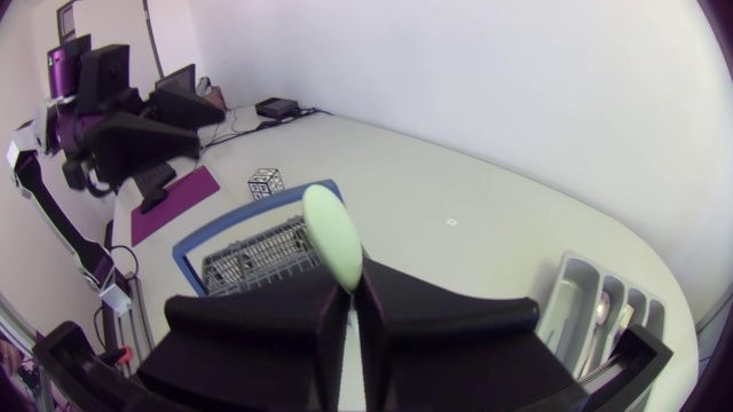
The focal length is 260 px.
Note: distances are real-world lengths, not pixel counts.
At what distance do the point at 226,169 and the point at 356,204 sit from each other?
0.505m

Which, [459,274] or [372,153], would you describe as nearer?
[459,274]

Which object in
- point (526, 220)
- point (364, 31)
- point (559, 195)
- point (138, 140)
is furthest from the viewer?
point (364, 31)

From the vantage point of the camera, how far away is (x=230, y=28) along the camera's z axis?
1.316 m

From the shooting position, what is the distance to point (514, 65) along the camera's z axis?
47.3cm

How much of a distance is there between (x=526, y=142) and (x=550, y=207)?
17.8 centimetres

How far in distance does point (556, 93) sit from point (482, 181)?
29.0 cm

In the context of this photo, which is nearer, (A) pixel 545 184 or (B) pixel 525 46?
(B) pixel 525 46

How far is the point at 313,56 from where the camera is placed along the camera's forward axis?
0.950 meters

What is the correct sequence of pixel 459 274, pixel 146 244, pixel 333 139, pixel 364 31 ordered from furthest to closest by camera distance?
pixel 333 139, pixel 364 31, pixel 146 244, pixel 459 274

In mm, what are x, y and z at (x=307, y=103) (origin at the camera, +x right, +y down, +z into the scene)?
(-226, -416, 1150)

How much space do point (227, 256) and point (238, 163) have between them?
22.60 inches

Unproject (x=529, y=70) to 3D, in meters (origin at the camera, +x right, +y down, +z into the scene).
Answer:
(0.398, -0.281, 0.451)

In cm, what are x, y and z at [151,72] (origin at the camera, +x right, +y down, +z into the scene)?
(-196.9, -116.0, 172.9)

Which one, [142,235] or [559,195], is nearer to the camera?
[559,195]

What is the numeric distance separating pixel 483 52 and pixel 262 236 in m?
0.622

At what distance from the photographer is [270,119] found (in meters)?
1.124

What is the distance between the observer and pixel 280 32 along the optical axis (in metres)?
1.009

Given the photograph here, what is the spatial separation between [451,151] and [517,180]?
0.211 meters

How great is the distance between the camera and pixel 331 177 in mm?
677

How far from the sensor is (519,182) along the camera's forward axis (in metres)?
0.562

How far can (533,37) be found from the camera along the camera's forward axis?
398mm

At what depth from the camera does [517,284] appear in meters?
0.359
